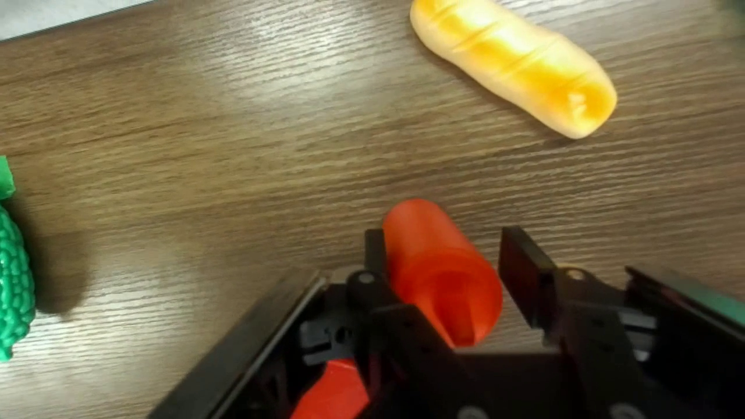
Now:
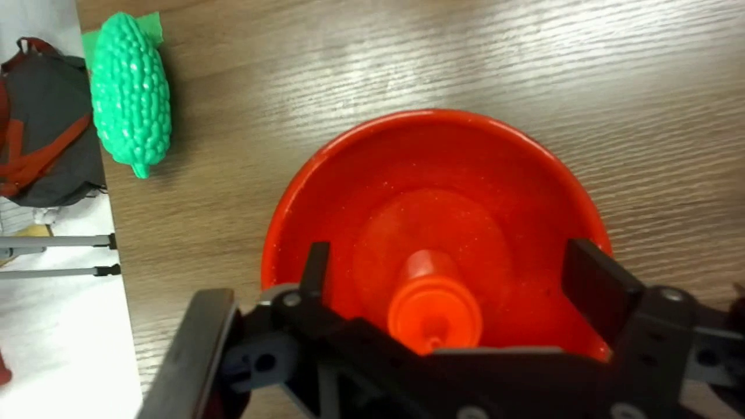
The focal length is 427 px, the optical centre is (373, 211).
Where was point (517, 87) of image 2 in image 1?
hidden
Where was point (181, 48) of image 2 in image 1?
[38, 199]
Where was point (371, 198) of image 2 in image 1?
hidden
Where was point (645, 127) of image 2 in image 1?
hidden
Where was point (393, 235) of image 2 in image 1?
hidden
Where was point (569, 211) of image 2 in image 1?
moved
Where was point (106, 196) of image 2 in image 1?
hidden
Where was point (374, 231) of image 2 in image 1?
hidden
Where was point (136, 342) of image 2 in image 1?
out of view
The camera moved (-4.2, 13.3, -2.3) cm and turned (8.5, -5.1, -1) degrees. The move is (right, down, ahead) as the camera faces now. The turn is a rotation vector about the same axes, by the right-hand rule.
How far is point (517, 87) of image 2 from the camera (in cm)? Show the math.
In image 1: hidden, so can't triangulate
Estimated depth ≈ 24.0 cm
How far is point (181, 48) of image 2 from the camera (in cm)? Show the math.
In image 1: (38, 199)
Lens distortion: small
Corrected for the turn = (38, 199) rotated by (-8.5, 5.1, 1) degrees = (94, 256)
Shift in y = 256 - 48 = 208 px
Pixels from centre = 256 - 211 = 45 px
Depth = (focal length × move down - pixels from centre × move ahead) / shift = (427 × 13.3 - 45 × (-2.3)) / 208 = (5679.1 - (-103.5)) / 208 = 5782.6 / 208 = 27.8 cm
